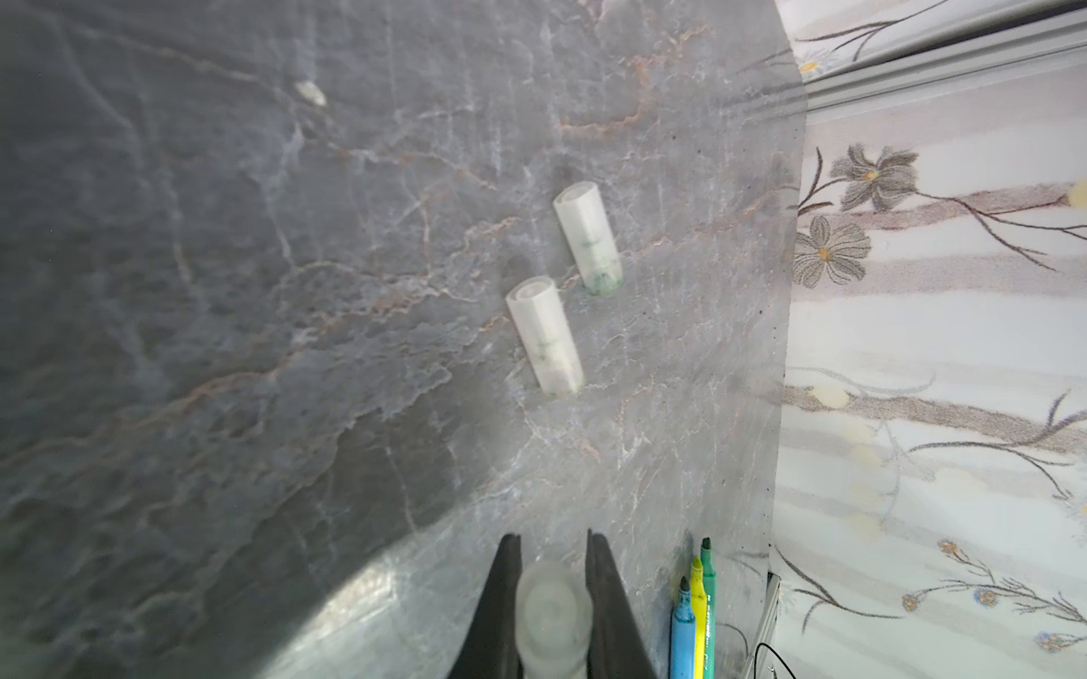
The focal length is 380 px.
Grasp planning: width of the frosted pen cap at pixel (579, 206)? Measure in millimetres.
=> 15 mm
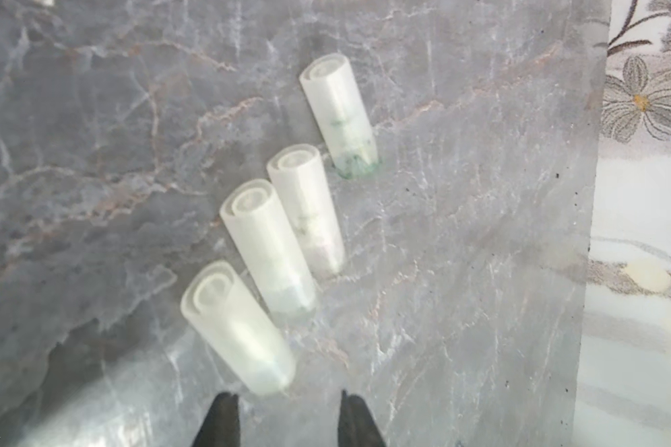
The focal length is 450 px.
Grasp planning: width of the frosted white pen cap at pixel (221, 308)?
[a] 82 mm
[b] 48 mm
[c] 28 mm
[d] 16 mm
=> d
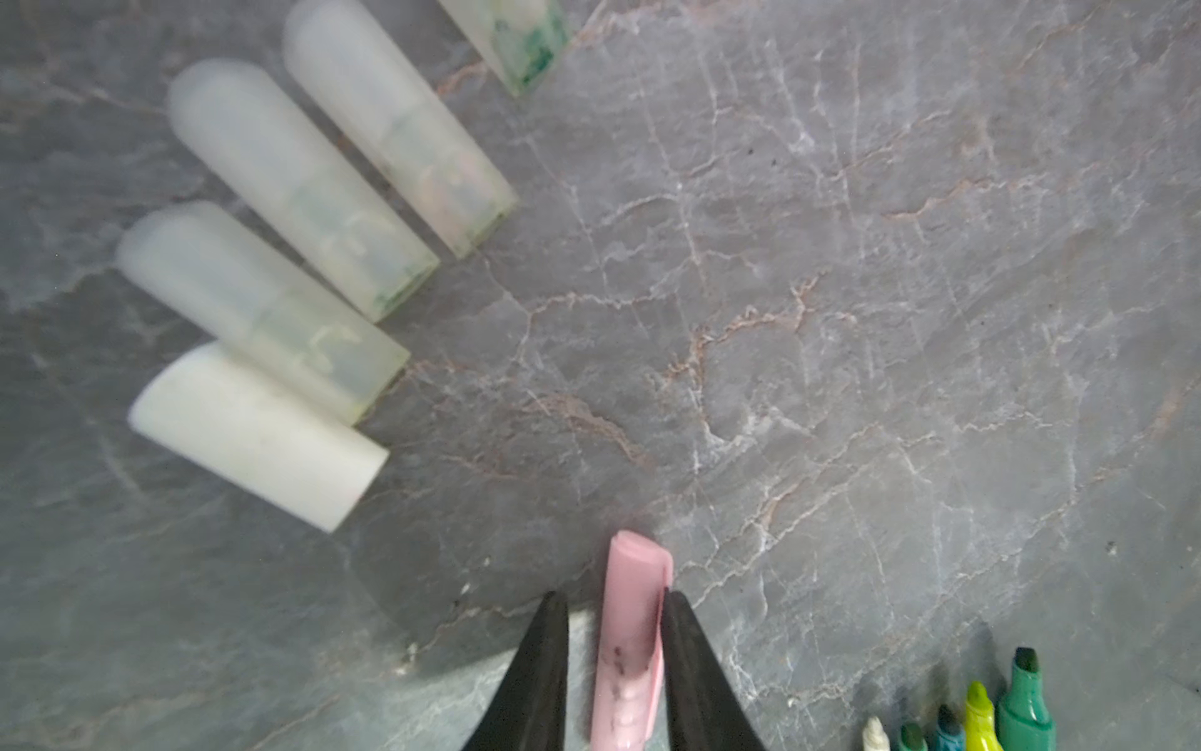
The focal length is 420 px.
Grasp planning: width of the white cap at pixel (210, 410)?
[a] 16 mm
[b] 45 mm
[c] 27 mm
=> a
